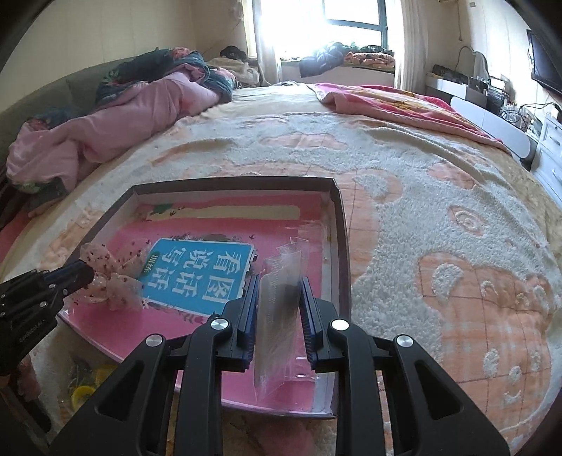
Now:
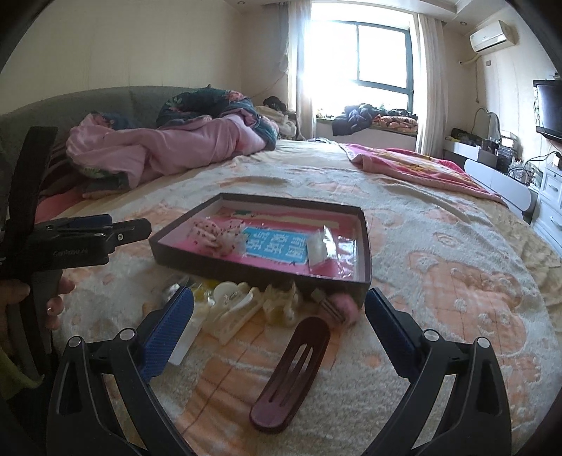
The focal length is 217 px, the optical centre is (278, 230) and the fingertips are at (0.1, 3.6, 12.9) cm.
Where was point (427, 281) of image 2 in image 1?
[449, 322]
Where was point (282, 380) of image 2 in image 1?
out of view
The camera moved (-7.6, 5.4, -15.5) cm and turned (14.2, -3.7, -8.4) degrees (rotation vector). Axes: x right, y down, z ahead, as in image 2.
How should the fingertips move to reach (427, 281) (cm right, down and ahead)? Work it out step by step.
Match in image 1: (449, 322)
Lens distortion: too large to triangulate
Depth ≈ 24.8 cm
Right of the camera ≈ 21.3 cm
Down from the camera ≈ 7.2 cm
Offset = (right, down, depth) − fingertips = (21.3, 7.2, 24.8) − (0.1, 3.6, 12.9) = (21.2, 3.6, 11.9) cm
Would closing now pinch that exact spot? no
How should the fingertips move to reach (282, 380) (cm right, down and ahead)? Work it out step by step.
Match in image 1: out of view, so can't triangulate
Depth ≈ 13.9 cm
Right of the camera ≈ 0.3 cm
Down from the camera ≈ 11.7 cm
Offset = (right, down, depth) − fingertips = (0.3, 11.7, 13.9) − (0.1, 3.6, 12.9) = (0.2, 8.1, 1.0) cm
Would closing now pinch that exact spot? no
